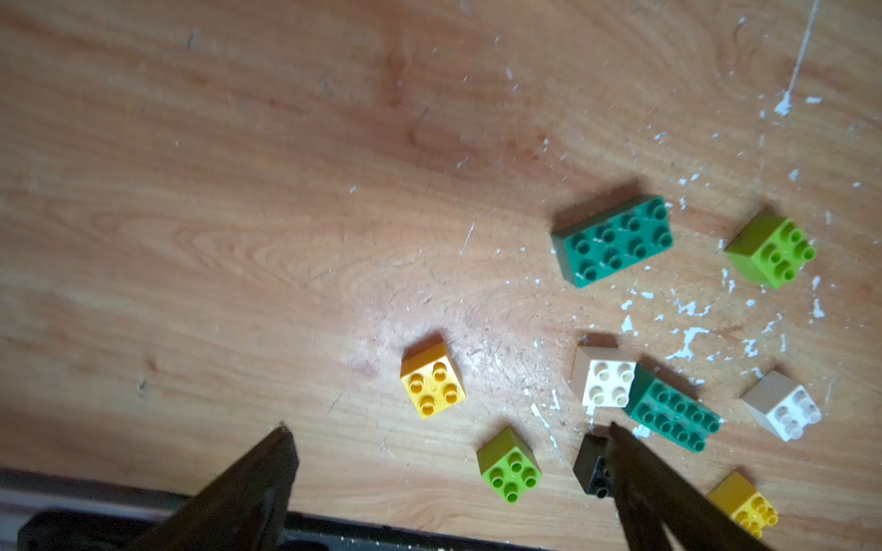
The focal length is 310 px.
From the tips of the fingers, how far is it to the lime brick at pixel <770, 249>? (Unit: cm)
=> 23 centimetres.
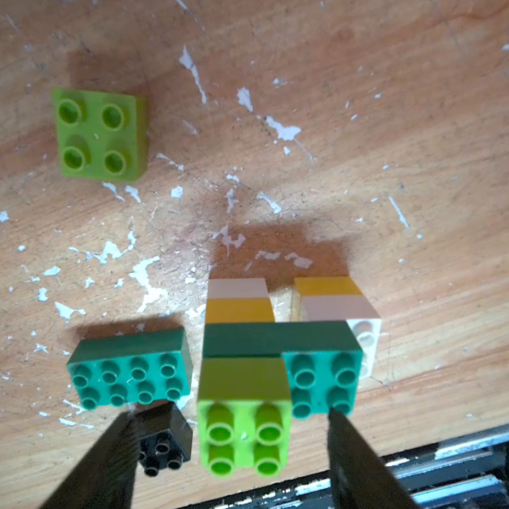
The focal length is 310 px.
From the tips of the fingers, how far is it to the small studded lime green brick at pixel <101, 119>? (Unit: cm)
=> 11 centimetres.
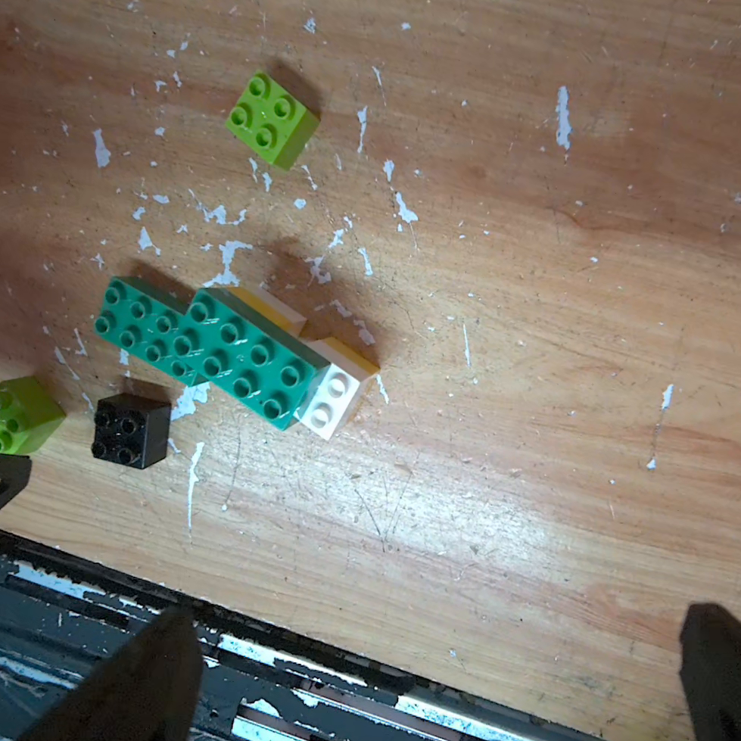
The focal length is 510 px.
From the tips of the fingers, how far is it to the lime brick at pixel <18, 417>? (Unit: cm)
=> 30 centimetres.
